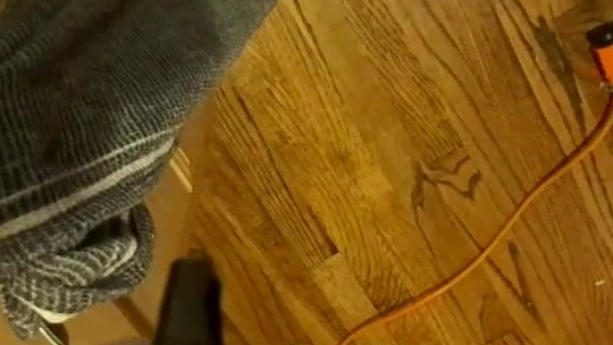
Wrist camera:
[request] Give the pixel coordinates of a gray towel.
[reply] column 90, row 74
[request] Please tell me the depth of the spot at column 401, row 169 as seen from the camera. Say it as you would aloud.
[reply] One thousand one hundred seventy-nine millimetres.
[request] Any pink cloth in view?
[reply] No.
[request] I'd like to know which is nearer the camera: the spot at column 64, row 181 or the spot at column 380, row 42.
[reply] The spot at column 64, row 181.
